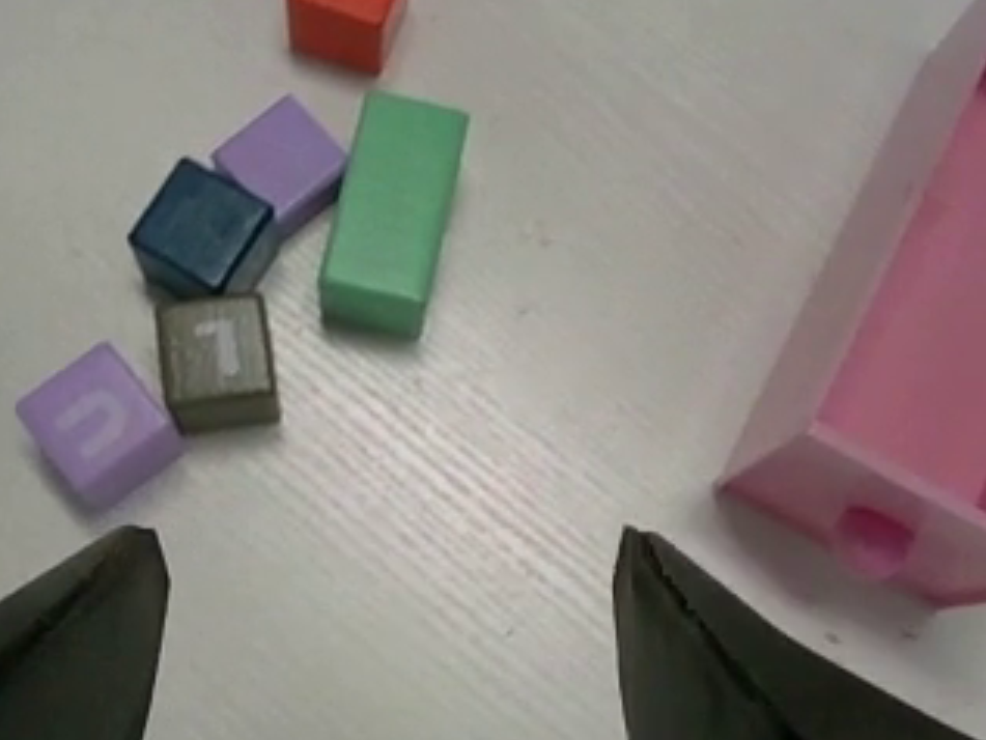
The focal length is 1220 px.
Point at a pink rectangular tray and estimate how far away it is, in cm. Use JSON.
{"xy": [947, 421], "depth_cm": 35.7}
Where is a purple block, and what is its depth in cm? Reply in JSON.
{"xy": [97, 421], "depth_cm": 31.1}
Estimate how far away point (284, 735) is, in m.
0.324
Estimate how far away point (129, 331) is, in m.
0.347
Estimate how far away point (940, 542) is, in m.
0.299
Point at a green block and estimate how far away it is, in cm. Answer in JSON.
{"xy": [399, 181], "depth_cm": 33.1}
